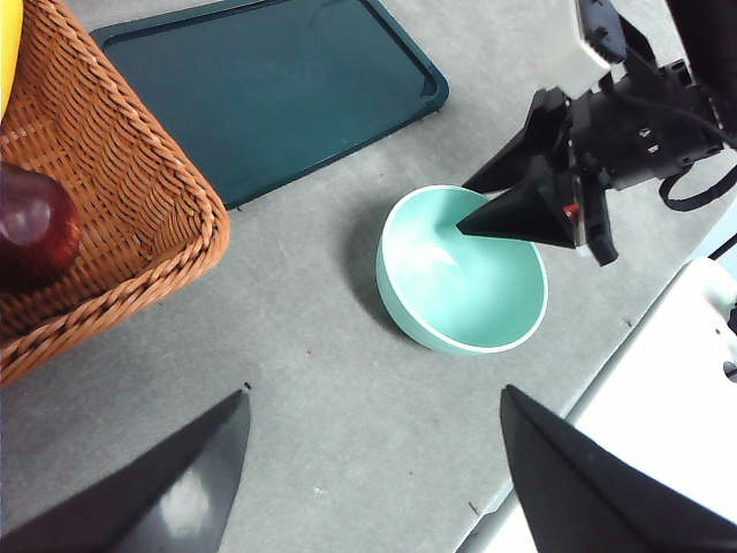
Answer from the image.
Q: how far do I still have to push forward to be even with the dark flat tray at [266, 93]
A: 32.7 centimetres.
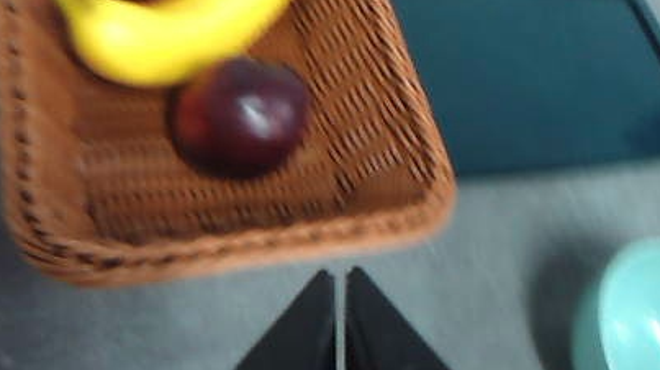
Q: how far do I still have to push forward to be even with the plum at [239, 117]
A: 20.1 centimetres.
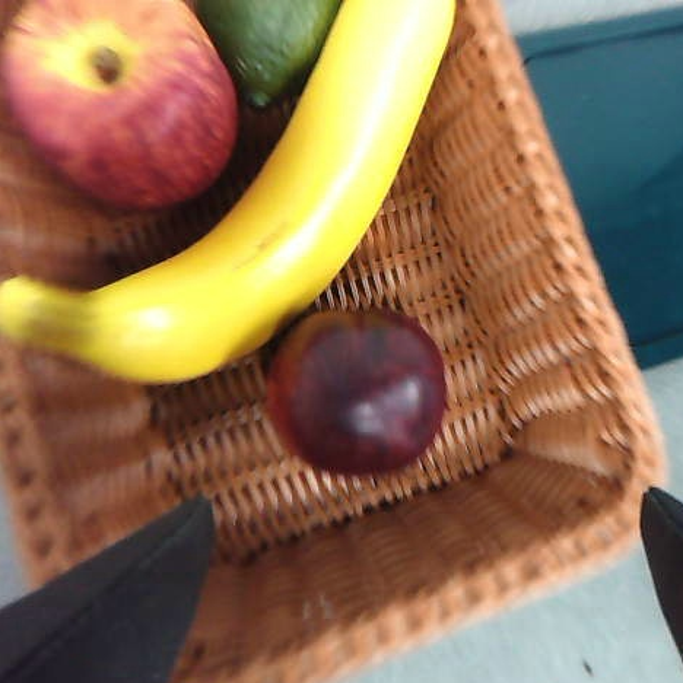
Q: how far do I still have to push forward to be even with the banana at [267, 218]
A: 12.4 centimetres.
